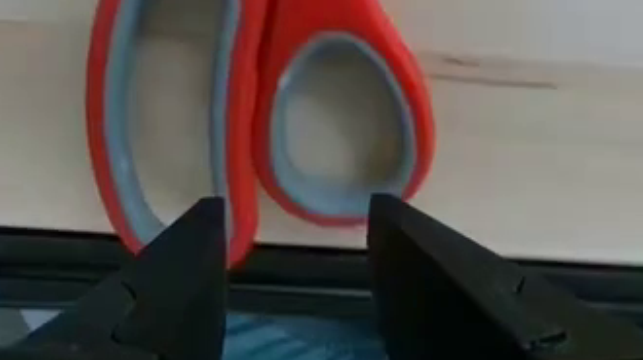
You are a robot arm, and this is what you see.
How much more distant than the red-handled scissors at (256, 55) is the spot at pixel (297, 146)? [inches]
0.9 inches.
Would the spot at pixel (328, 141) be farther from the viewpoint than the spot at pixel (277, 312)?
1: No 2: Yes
1
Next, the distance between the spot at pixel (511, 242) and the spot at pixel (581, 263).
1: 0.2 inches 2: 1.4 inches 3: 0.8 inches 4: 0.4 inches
3
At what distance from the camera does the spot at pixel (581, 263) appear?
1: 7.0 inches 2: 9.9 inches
1
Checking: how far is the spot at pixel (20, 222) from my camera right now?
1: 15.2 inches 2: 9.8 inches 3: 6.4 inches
3
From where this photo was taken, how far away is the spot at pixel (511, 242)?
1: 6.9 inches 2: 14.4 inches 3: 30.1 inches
1
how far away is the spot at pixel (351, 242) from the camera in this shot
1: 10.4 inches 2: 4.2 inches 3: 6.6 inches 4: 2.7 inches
3
